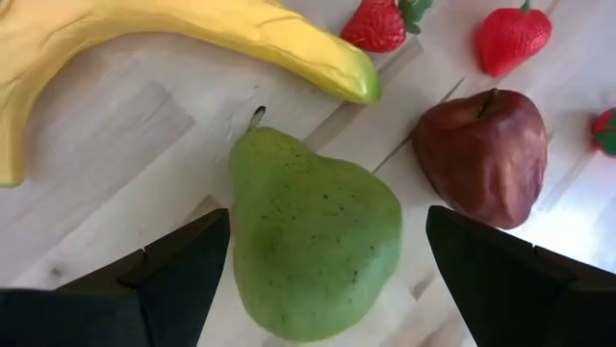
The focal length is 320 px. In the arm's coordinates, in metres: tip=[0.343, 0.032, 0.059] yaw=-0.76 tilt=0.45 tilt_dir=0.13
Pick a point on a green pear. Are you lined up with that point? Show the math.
Green pear: pixel (313, 240)
Going straight down, the gripper lands at: (336, 225)
Offset right in the picture ≈ -0.009 m
Offset up in the picture ≈ -0.004 m
Picture right, in the arm's axes = (cos(yaw), sin(yaw)) = (cos(-0.76), sin(-0.76)) = (0.725, -0.689)
Picture up, in the arm's axes = (-sin(yaw), cos(yaw)) = (0.689, 0.725)
Move = offset right × picture right + offset up × picture up = -0.009 × (0.725, -0.689) + (-0.004) × (0.689, 0.725) = (-0.009, 0.003) m
Goal = tip + move = (0.343, 0.032) + (-0.009, 0.003) = (0.334, 0.035) m
Length of the move = √((-0.009)² + 0.003²) = 0.009 m
Lined up (within 0.02 m)? 0.009 < 0.02, so yes
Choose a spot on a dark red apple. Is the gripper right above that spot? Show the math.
Dark red apple: pixel (482, 153)
Going straight down, the gripper lands at: (336, 225)
Offset right in the picture ≈ 0.082 m
Offset up in the picture ≈ 0.027 m
Picture right, in the arm's axes = (cos(yaw), sin(yaw)) = (cos(-0.76), sin(-0.76)) = (0.725, -0.689)
Picture up, in the arm's axes = (-sin(yaw), cos(yaw)) = (0.689, 0.725)
Move = offset right × picture right + offset up × picture up = 0.082 × (0.725, -0.689) + 0.027 × (0.689, 0.725) = (0.078, -0.037) m
Goal = tip + move = (0.343, 0.032) + (0.078, -0.037) = (0.421, -0.005) m
Length of the move = √(0.078² + (-0.037)²) = 0.086 m
Lined up (within 0.02 m)? 0.086 ≥ 0.02, so no
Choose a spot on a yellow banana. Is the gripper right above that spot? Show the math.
Yellow banana: pixel (197, 18)
Going straight down, the gripper lands at: (336, 225)
Offset right in the picture ≈ -0.047 m
Offset up in the picture ≈ 0.081 m
Picture right, in the arm's axes = (cos(yaw), sin(yaw)) = (cos(-0.76), sin(-0.76)) = (0.725, -0.689)
Picture up, in the arm's axes = (-sin(yaw), cos(yaw)) = (0.689, 0.725)
Move = offset right × picture right + offset up × picture up = -0.047 × (0.725, -0.689) + 0.081 × (0.689, 0.725) = (0.022, 0.091) m
Goal = tip + move = (0.343, 0.032) + (0.022, 0.091) = (0.365, 0.123) m
Length of the move = √(0.022² + 0.091²) = 0.094 m
Lined up (within 0.02 m)? 0.094 ≥ 0.02, so no
